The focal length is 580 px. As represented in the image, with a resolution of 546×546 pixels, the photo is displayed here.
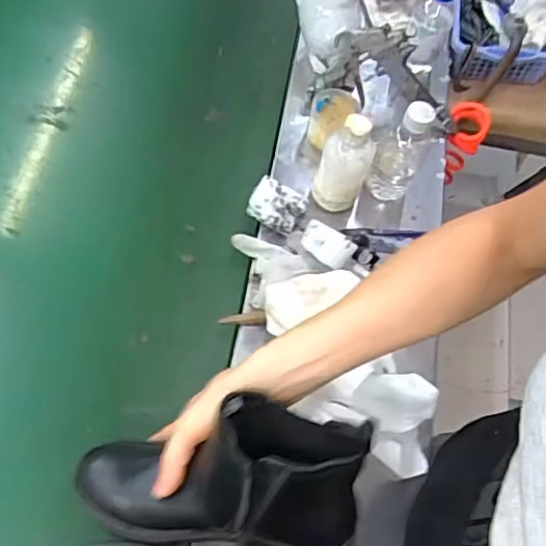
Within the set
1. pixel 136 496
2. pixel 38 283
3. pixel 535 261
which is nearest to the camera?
pixel 535 261

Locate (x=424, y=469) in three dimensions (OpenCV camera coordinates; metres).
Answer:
(0.159, 0.210, 0.613)

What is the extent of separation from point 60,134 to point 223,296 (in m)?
0.344

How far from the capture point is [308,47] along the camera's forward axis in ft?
2.879

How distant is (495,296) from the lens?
0.452 metres

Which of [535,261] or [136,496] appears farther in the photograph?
[136,496]

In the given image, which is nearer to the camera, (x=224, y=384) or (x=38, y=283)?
(x=224, y=384)

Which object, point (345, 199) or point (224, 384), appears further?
point (345, 199)

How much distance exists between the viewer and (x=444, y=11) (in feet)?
2.853

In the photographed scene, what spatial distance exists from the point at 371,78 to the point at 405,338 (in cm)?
51.9

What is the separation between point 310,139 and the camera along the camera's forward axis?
2.715ft

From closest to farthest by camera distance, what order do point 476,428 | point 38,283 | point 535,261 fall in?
point 535,261
point 476,428
point 38,283

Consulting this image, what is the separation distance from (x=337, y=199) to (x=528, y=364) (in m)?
1.036

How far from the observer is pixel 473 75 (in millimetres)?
989

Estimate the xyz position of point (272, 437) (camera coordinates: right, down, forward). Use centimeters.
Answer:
(-0.1, 12.2, 42.1)

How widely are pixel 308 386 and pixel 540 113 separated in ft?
2.472

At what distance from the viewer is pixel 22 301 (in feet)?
2.245

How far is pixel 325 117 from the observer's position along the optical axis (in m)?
0.811

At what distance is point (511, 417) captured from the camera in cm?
60.4

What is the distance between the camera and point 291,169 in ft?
2.686

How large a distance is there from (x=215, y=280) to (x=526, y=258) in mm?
402

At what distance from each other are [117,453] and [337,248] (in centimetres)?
32.0

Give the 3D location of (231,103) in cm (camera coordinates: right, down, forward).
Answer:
(-6.7, -26.2, 94.0)
